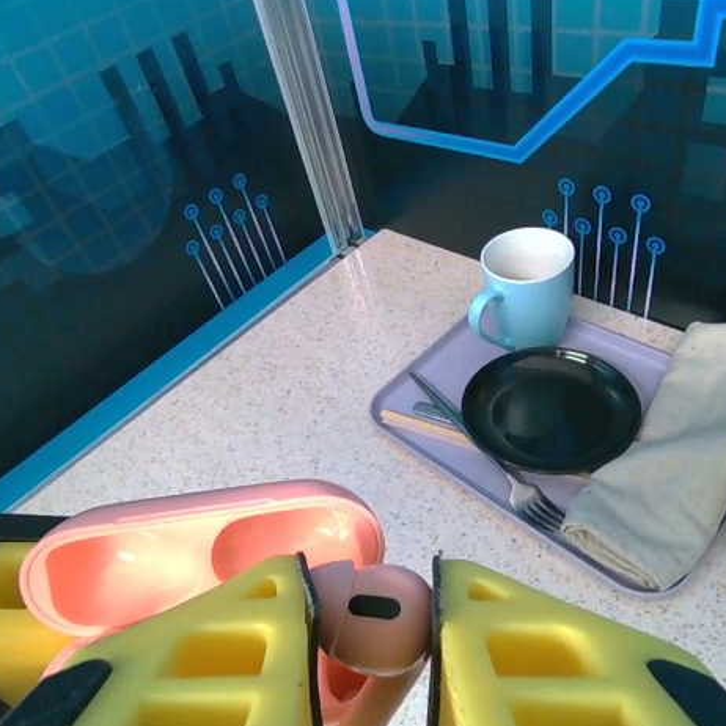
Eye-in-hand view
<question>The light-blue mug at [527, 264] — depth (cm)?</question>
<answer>58.4 centimetres</answer>
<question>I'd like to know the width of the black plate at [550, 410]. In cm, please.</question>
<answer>15.0 centimetres</answer>
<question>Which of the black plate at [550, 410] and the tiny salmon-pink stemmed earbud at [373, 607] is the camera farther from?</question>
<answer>the black plate</answer>
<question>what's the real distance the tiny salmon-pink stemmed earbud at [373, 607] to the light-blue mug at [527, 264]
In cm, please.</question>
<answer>54.0 centimetres</answer>
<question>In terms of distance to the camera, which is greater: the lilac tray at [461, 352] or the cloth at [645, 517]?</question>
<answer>the lilac tray</answer>
